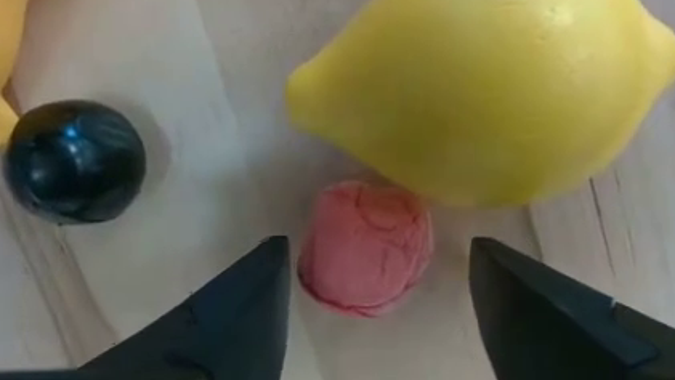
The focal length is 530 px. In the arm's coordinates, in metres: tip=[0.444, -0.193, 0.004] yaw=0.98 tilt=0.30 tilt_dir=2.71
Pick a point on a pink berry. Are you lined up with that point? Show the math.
Pink berry: pixel (367, 244)
Where the gripper would land: (395, 258)
Offset right in the picture ≈ -0.006 m
Offset up in the picture ≈ 0.007 m
Picture right, in the arm's axes = (cos(yaw), sin(yaw)) = (cos(0.98), sin(0.98)) = (0.557, 0.830)
Picture up, in the arm's axes = (-sin(yaw), cos(yaw)) = (-0.830, 0.557)
Move = offset right × picture right + offset up × picture up = -0.006 × (0.557, 0.830) + 0.007 × (-0.830, 0.557) = (-0.009, -0.001) m
Target = tip + move = (0.444, -0.193) + (-0.009, -0.001) = (0.435, -0.194) m
Length of the move = √((-0.009)² + (-0.001)²) = 0.009 m
Lined up (within 0.02 m)? 0.009 < 0.02, so yes
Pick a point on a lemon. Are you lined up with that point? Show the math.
Lemon: pixel (491, 66)
Where the gripper would land: (395, 258)
Offset right in the picture ≈ 0.012 m
Offset up in the picture ≈ 0.036 m
Picture right, in the arm's axes = (cos(yaw), sin(yaw)) = (cos(0.98), sin(0.98)) = (0.557, 0.830)
Picture up, in the arm's axes = (-sin(yaw), cos(yaw)) = (-0.830, 0.557)
Move = offset right × picture right + offset up × picture up = 0.012 × (0.557, 0.830) + 0.036 × (-0.830, 0.557) = (-0.023, 0.030) m
Target = tip + move = (0.444, -0.193) + (-0.023, 0.030) = (0.421, -0.163) m
Length of the move = √((-0.023)² + 0.030²) = 0.038 m
Lined up (within 0.02 m)? 0.038 ≥ 0.02, so no
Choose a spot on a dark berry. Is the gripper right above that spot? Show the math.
Dark berry: pixel (76, 159)
Where the gripper would land: (395, 258)
Offset right in the picture ≈ -0.059 m
Offset up in the picture ≈ 0.022 m
Picture right, in the arm's axes = (cos(yaw), sin(yaw)) = (cos(0.98), sin(0.98)) = (0.557, 0.830)
Picture up, in the arm's axes = (-sin(yaw), cos(yaw)) = (-0.830, 0.557)
Move = offset right × picture right + offset up × picture up = -0.059 × (0.557, 0.830) + 0.022 × (-0.830, 0.557) = (-0.051, -0.037) m
Target = tip + move = (0.444, -0.193) + (-0.051, -0.037) = (0.393, -0.230) m
Length of the move = √((-0.051)² + (-0.037)²) = 0.063 m
Lined up (within 0.02 m)? 0.063 ≥ 0.02, so no
